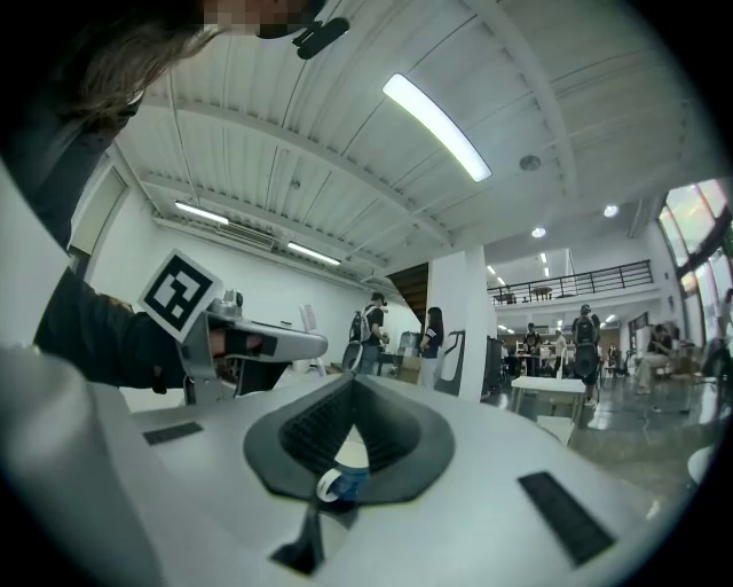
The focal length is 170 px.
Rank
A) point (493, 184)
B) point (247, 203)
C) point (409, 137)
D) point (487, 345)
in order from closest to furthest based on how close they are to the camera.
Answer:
point (409, 137)
point (493, 184)
point (487, 345)
point (247, 203)

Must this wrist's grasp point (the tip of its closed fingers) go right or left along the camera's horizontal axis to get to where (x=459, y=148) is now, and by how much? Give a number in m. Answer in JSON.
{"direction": "right", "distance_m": 0.796}

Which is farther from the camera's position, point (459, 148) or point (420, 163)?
point (420, 163)

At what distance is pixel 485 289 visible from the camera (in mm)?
2003

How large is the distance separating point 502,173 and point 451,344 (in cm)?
239.2

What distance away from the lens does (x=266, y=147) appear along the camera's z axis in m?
1.51

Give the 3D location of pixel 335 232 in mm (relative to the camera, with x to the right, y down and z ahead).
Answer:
(-467, -1139, 3146)

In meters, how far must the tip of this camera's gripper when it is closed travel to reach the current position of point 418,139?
1.99

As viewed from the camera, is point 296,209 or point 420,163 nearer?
point 420,163

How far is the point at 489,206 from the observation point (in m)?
1.82

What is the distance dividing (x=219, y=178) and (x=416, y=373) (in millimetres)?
4413

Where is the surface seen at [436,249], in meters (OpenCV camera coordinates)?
(1.298, -0.725, 2.721)

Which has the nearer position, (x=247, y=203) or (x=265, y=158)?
(x=265, y=158)

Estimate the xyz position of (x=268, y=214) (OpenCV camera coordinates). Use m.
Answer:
(-1.626, -1.385, 2.732)

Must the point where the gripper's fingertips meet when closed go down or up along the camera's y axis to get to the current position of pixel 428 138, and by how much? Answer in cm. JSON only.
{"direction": "up", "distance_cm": 150.2}

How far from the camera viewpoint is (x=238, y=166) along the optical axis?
1.77 metres

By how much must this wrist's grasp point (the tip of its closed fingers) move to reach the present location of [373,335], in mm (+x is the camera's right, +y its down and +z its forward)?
(206, 550, 2275)

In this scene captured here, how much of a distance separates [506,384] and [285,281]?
229.20 inches

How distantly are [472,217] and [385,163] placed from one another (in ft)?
4.71

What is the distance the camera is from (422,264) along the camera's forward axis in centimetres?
340.1

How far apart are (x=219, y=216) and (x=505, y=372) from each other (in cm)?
778.6

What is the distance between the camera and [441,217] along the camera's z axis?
2.26 meters

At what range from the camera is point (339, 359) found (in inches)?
184.98

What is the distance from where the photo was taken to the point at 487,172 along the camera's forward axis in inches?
44.24

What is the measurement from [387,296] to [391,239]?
8.607 ft

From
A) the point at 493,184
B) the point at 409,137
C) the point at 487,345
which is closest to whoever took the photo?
the point at 409,137

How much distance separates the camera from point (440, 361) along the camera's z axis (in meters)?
2.52
